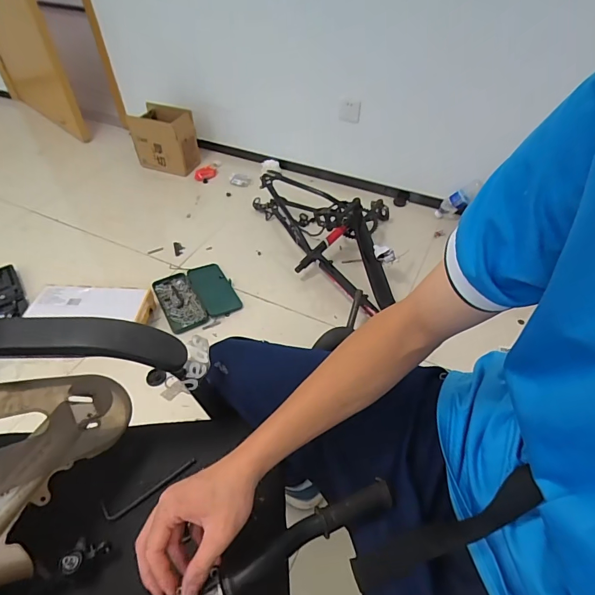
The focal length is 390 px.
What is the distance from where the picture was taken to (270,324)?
1.31 metres

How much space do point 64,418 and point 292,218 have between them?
124.6 cm

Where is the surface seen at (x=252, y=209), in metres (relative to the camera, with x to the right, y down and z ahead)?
(-0.191, -0.377, 1.679)

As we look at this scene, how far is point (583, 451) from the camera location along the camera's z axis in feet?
0.92

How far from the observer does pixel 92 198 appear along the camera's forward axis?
1722mm

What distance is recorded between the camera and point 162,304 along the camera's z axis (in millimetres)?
1313

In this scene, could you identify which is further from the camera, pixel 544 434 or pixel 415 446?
pixel 415 446

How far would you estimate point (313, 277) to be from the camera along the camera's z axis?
1469mm

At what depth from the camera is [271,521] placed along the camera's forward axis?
482 millimetres

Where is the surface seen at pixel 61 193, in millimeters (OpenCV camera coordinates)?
(-1010, -446, 1688)

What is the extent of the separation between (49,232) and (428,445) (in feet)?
5.25

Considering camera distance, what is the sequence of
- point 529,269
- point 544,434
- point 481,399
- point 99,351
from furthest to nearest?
point 481,399, point 99,351, point 544,434, point 529,269

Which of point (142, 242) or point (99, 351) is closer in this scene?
point (99, 351)

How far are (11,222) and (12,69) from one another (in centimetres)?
117.6

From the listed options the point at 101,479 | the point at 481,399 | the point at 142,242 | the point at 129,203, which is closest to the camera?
the point at 481,399

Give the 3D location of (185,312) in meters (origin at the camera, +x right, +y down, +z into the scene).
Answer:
(-0.365, 0.050, 1.284)

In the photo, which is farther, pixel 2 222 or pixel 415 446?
pixel 2 222

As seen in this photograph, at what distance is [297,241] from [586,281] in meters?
1.30

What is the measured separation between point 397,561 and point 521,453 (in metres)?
0.17

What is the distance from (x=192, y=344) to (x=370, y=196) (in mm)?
1433

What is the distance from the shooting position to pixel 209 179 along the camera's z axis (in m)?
1.81

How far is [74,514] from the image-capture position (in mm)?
495

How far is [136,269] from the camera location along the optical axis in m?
1.50
